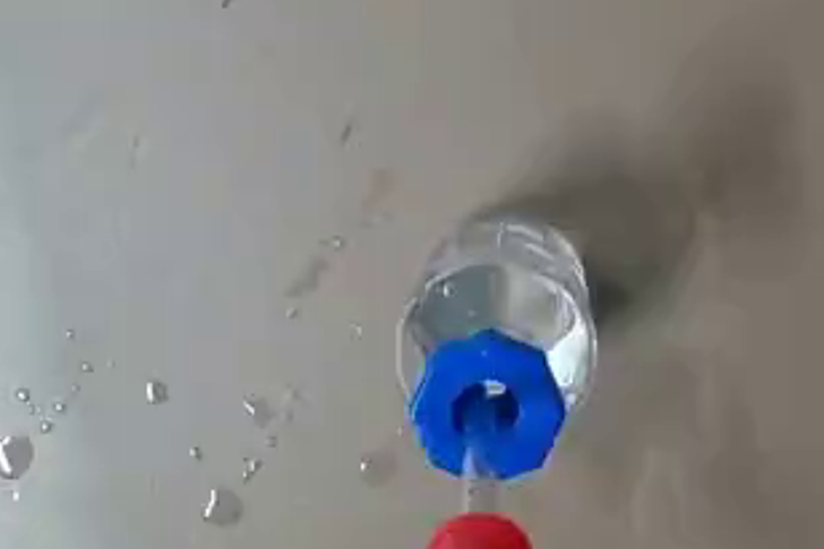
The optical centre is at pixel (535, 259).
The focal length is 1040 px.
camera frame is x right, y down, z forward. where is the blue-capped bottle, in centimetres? -0.9, 1.7, 24.4
